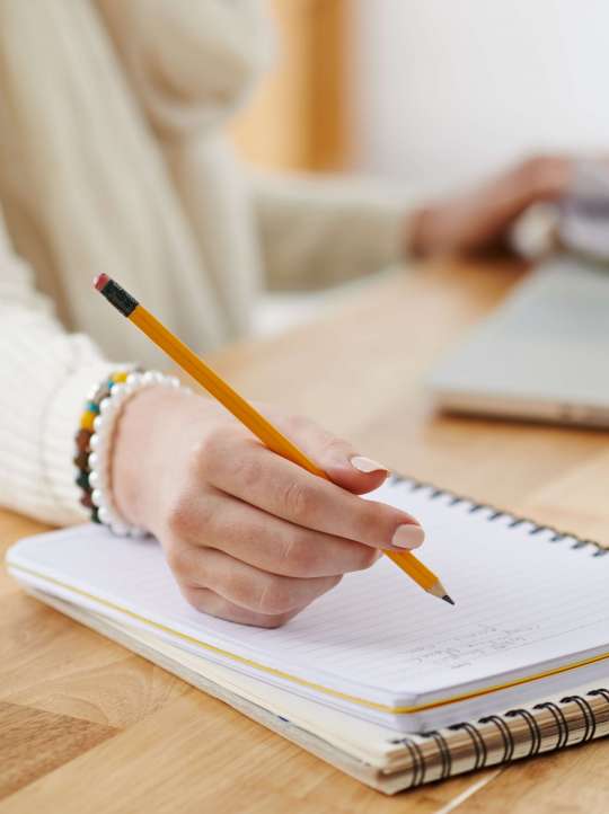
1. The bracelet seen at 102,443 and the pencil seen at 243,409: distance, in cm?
That's roughly 11.5 cm.
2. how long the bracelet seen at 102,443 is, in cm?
That's around 6.3 cm.
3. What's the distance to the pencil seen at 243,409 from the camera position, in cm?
It's about 65.3 cm away.
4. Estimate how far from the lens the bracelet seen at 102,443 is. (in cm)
That's 75.0 cm.
